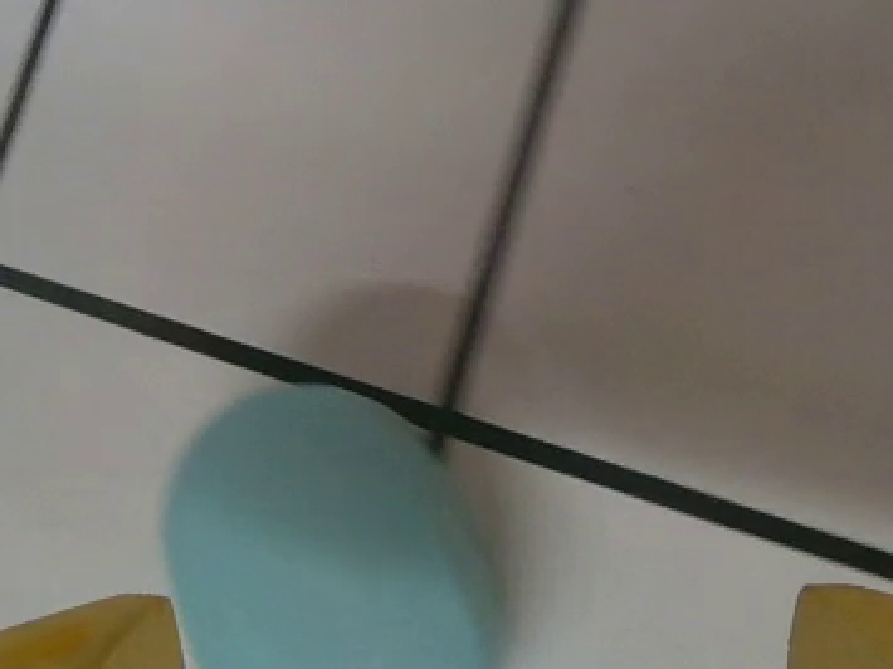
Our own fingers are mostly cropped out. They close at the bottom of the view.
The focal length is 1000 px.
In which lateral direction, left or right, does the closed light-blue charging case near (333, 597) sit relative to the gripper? left
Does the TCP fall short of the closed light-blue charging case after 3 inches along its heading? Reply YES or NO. NO
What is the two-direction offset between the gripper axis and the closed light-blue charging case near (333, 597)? 0.8 inches left, then 1.1 inches down
